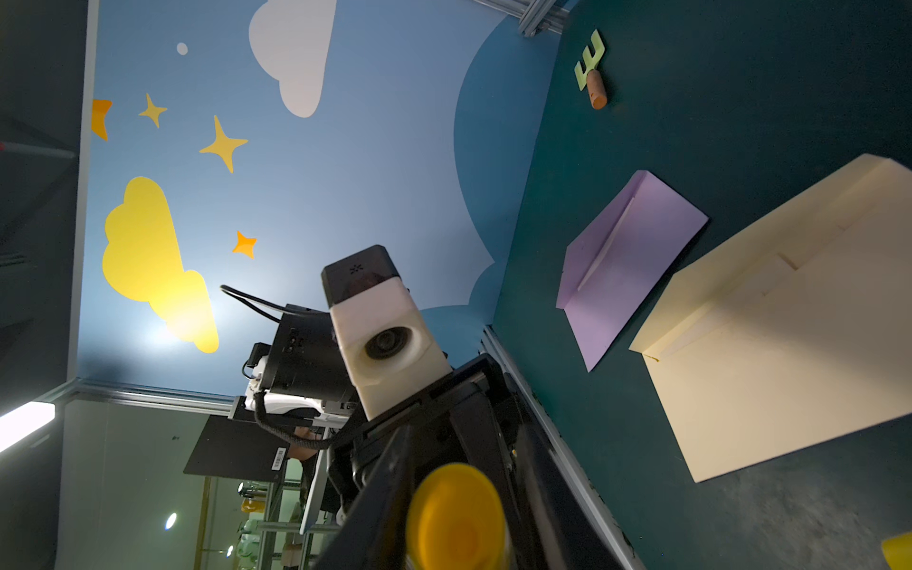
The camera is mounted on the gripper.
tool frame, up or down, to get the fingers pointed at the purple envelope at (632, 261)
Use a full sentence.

In the gripper's own frame, pointing straight at the purple envelope at (632, 261) requires the gripper to move down.

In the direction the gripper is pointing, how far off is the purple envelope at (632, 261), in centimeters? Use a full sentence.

Measured along the approach axis, the fingertips are short of the purple envelope at (632, 261) by 28 centimeters.

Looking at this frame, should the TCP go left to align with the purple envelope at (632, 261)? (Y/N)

N

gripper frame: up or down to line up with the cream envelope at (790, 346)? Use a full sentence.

In the gripper frame, the vertical direction toward the cream envelope at (790, 346) is down.

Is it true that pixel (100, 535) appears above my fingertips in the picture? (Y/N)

N.

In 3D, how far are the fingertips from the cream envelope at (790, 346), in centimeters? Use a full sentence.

From the end effector fingertips to the cream envelope at (790, 346) it is 26 centimeters.

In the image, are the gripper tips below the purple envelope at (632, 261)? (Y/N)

Y.

